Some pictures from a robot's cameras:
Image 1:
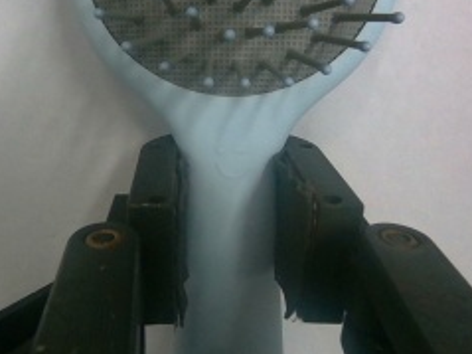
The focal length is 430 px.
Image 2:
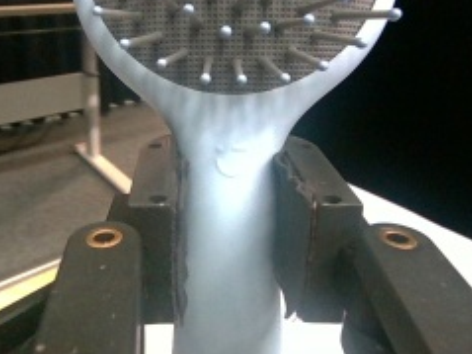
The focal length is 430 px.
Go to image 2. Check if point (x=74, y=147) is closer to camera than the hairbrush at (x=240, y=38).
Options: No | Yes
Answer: No
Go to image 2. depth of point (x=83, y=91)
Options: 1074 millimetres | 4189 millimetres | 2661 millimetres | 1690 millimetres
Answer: 1690 millimetres
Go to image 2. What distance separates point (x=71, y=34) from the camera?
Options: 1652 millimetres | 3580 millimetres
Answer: 1652 millimetres
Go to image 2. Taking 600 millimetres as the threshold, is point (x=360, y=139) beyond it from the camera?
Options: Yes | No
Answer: Yes
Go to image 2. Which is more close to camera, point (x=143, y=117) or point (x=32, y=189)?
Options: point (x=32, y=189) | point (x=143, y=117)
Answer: point (x=32, y=189)
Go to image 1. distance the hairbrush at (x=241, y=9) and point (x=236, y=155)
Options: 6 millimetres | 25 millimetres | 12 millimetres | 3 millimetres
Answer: 25 millimetres
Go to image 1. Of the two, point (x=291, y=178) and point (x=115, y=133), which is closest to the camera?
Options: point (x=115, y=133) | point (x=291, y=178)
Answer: point (x=291, y=178)
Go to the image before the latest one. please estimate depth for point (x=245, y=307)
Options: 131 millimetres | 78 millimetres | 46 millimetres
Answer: 78 millimetres
